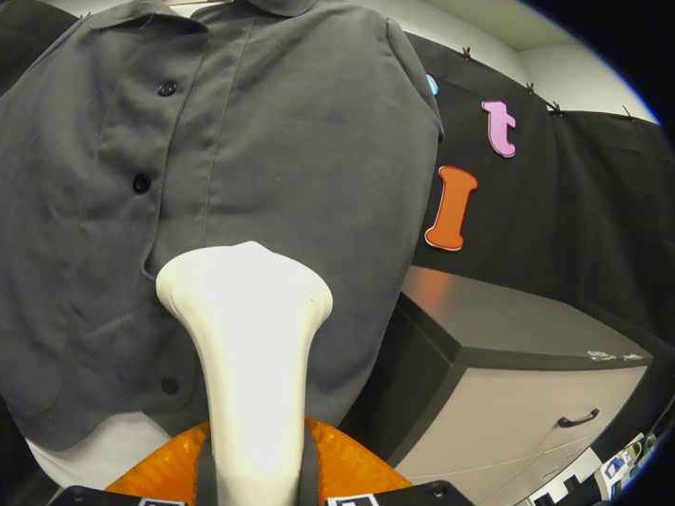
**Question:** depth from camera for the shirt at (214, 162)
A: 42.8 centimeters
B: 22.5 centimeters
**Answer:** B

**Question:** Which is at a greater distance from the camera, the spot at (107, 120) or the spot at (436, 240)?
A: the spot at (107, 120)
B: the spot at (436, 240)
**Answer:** B

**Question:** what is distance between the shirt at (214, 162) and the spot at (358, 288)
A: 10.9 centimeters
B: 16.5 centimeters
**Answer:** B

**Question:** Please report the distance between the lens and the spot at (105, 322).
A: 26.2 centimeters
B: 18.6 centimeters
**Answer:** B

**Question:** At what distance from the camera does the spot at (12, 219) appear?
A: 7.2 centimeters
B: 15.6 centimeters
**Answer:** B

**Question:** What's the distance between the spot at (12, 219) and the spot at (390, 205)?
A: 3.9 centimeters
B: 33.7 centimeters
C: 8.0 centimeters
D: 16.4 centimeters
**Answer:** B

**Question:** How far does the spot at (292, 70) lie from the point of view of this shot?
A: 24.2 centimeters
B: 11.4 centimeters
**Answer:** A

